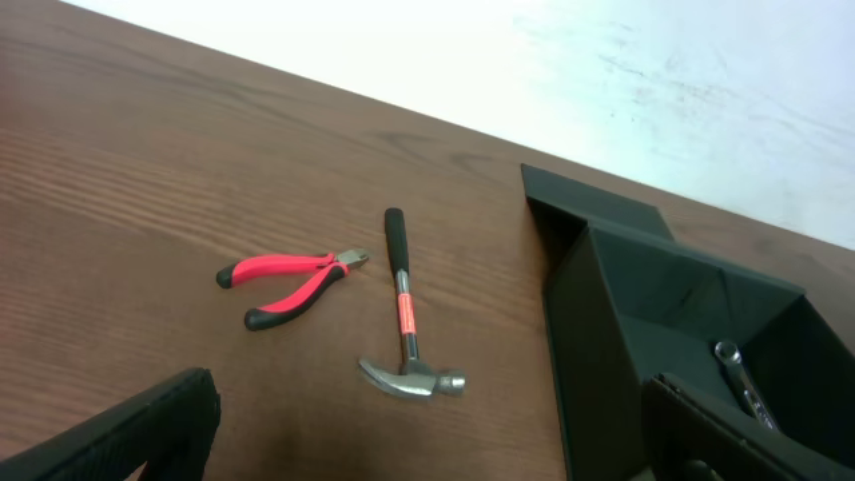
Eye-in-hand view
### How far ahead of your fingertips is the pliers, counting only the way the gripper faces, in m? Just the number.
0.205

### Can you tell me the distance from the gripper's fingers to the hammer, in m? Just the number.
0.178

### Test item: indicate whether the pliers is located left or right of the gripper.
left

